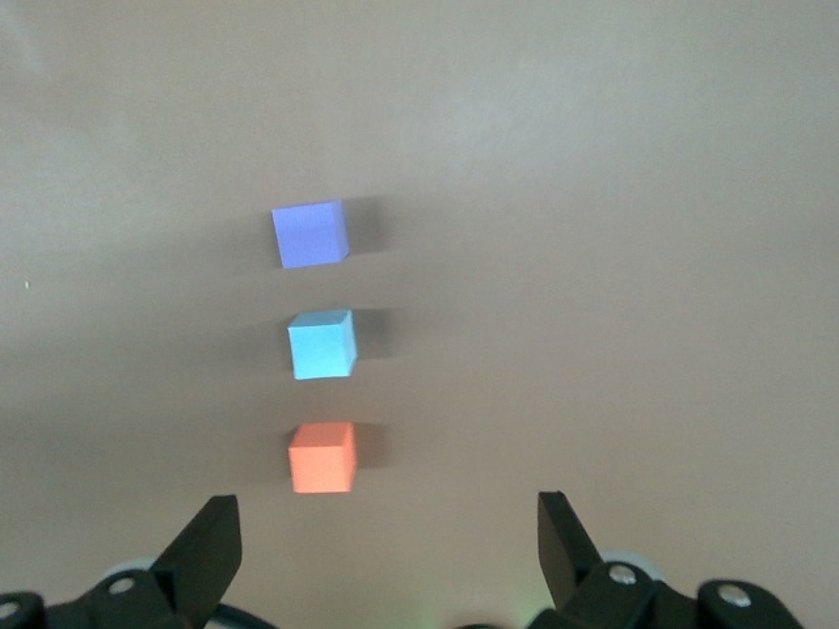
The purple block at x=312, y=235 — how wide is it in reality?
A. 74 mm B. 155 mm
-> A
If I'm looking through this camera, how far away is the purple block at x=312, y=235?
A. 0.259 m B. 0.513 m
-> B
